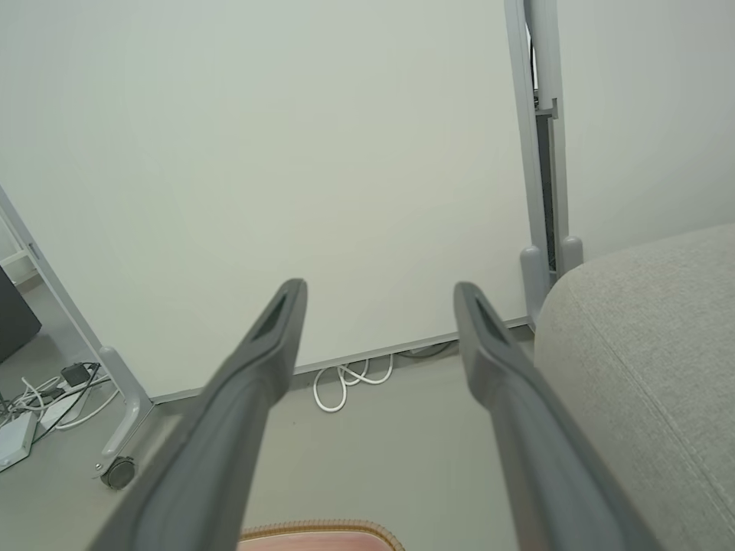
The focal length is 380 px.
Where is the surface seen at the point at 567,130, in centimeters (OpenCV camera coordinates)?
(34.7, -25.3, 62.9)

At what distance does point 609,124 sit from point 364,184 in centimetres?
44.1

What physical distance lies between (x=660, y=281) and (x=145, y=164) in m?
0.794

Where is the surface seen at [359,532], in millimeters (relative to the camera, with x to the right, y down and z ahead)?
(-10, 300, 434)

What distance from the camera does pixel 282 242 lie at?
0.741 meters

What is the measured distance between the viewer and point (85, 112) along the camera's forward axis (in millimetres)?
650

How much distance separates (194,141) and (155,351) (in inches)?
19.54

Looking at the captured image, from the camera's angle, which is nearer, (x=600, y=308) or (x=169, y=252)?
(x=600, y=308)

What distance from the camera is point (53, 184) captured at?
710 millimetres

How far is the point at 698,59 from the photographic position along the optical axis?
0.562 m

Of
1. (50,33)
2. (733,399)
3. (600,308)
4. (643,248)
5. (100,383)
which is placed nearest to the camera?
(733,399)

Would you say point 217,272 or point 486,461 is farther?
point 217,272

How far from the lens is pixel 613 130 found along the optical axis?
0.623m

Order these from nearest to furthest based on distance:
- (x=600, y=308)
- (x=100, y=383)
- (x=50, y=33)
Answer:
(x=600, y=308) < (x=50, y=33) < (x=100, y=383)

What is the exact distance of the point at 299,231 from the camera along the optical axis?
73.0cm

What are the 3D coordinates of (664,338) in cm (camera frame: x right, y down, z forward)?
(24.3, 5.2, 29.1)

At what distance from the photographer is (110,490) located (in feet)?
2.662

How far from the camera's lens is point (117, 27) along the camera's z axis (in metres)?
0.590

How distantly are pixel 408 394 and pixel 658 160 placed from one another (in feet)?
2.164

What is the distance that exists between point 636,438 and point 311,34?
0.659 metres

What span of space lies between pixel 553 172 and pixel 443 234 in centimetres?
22.7

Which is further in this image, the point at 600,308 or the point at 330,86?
the point at 330,86

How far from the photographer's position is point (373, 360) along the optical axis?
0.947 metres
